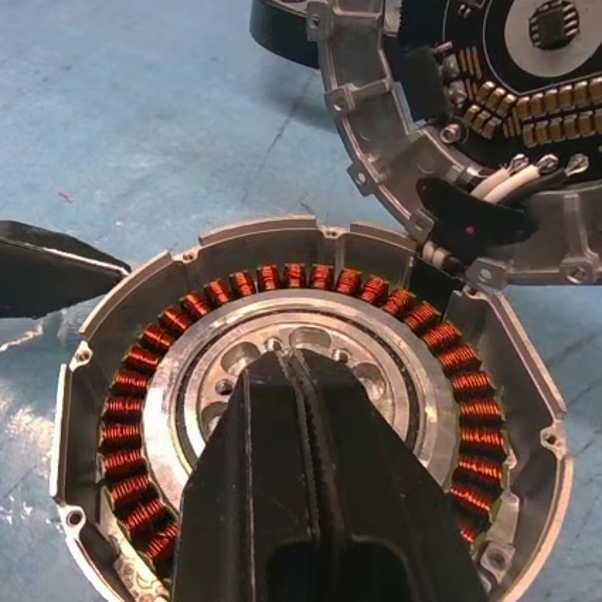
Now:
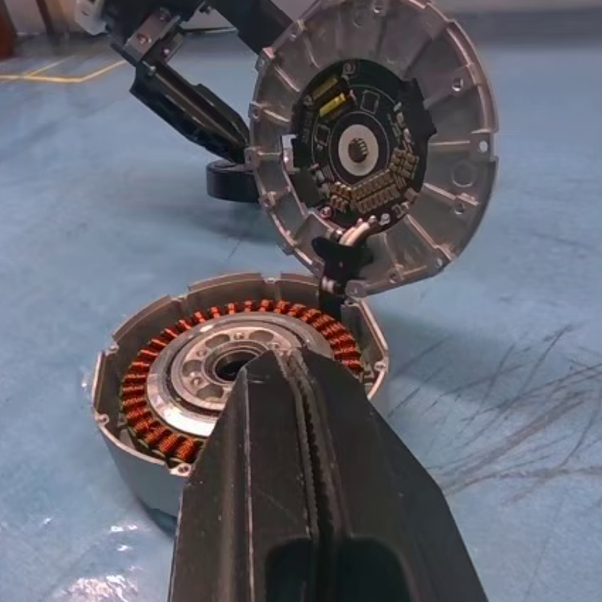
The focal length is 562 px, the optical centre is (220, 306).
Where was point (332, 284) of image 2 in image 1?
[442, 255]
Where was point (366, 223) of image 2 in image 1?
[533, 166]
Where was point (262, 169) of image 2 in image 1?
[338, 41]
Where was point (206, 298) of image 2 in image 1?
[226, 254]
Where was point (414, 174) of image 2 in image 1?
out of view
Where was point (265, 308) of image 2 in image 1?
[324, 282]
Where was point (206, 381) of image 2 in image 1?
hidden
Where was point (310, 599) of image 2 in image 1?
on the gripper
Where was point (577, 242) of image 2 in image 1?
out of view
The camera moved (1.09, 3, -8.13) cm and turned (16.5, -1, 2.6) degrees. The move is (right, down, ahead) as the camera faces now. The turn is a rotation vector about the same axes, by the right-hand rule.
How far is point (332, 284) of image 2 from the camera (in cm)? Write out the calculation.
In image 1: (442, 255)
Lens distortion: small
Without the rotation = (442, 255) rotated by (-16.5, 1, -2.6) degrees = (458, 408)
Parallax in x = 458 - 332 = 126 px
Pixels from centre = 458 - 220 = 238 px
Depth = (focal length * move right - pixels from centre * move ahead) / parallax = (562 * 1.09 - 238 * (-8.13)) / 126 = (612.58 - (-1934.94)) / 126 = 2547.52 / 126 = 20.2 cm
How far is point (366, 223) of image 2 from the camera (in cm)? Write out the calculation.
In image 1: (533, 166)
Lens distortion: small
Without the rotation = (533, 166) rotated by (-16.5, 1, -2.6) degrees = (533, 316)
Parallax in x = 533 - 366 = 167 px
Pixels from centre = 533 - 220 = 313 px
Depth = (focal length * move right - pixels from centre * move ahead) / parallax = (562 * 1.09 - 313 * (-8.13)) / 167 = (612.58 - (-2544.69)) / 167 = 3157.27 / 167 = 18.9 cm
